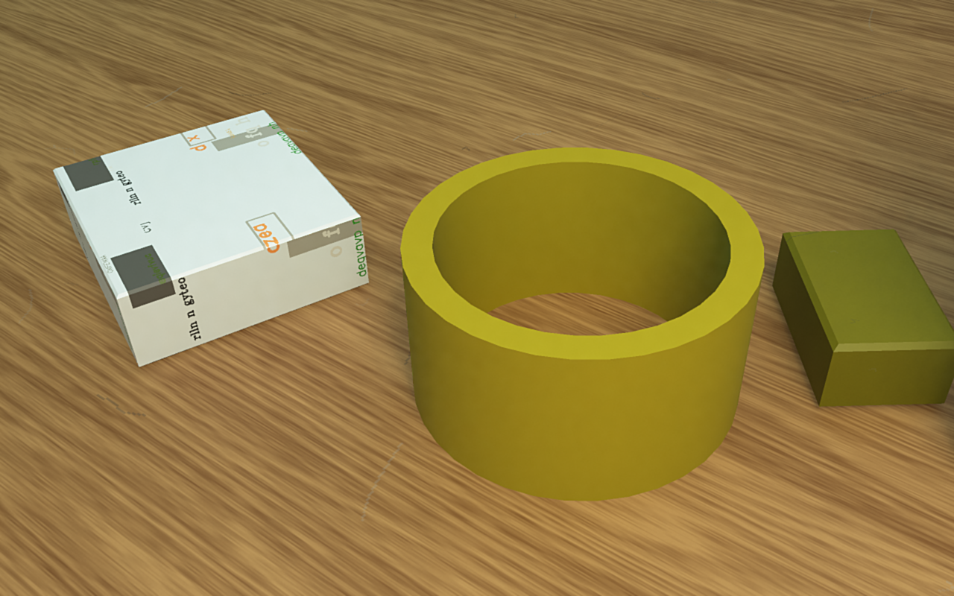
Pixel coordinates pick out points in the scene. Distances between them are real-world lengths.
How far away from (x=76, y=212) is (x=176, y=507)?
110 millimetres

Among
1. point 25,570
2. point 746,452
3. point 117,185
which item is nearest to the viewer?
point 25,570

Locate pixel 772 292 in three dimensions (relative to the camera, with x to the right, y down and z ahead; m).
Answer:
(0.093, -0.002, 0.312)

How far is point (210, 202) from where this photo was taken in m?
0.31

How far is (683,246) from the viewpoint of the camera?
28.2 cm

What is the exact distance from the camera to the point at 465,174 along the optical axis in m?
0.28

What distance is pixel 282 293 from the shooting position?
12.00 inches

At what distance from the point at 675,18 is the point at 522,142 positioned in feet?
0.45

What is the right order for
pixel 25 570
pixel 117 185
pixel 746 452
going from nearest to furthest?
pixel 25 570, pixel 746 452, pixel 117 185

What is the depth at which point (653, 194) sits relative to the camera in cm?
28.2

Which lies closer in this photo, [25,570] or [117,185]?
[25,570]

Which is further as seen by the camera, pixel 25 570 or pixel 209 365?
pixel 209 365

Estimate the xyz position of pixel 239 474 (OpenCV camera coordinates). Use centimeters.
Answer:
(-6.2, 4.6, 25.9)

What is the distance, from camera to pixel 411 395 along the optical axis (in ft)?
0.92

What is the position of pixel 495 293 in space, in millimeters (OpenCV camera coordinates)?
(6, -1, 306)

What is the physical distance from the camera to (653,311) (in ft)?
1.00

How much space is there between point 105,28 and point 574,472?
0.36m

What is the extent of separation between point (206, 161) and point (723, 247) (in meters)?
0.17

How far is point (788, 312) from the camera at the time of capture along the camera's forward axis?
0.972ft

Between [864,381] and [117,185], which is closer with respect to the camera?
[864,381]

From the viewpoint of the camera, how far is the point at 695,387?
234 mm

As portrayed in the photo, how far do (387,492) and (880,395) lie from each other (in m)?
0.14
